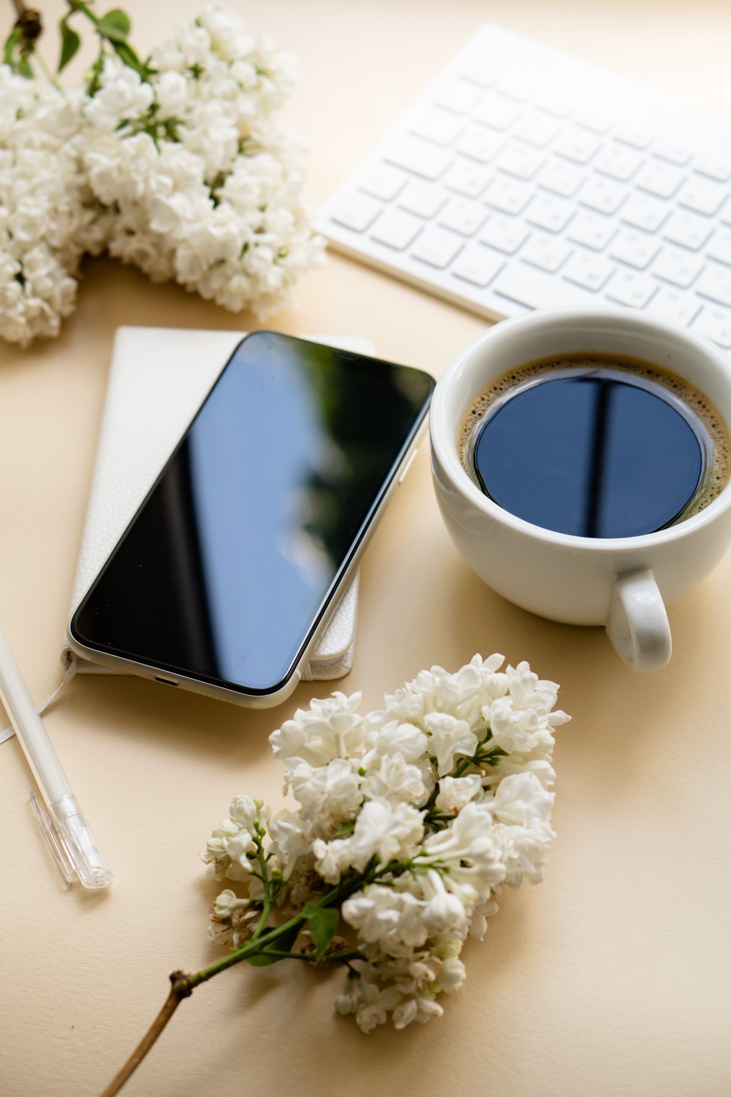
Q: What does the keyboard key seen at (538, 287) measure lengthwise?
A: 4 cm
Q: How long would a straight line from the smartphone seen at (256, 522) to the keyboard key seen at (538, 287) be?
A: 16 cm
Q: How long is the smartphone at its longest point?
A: 14 cm
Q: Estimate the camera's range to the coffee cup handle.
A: 42 cm
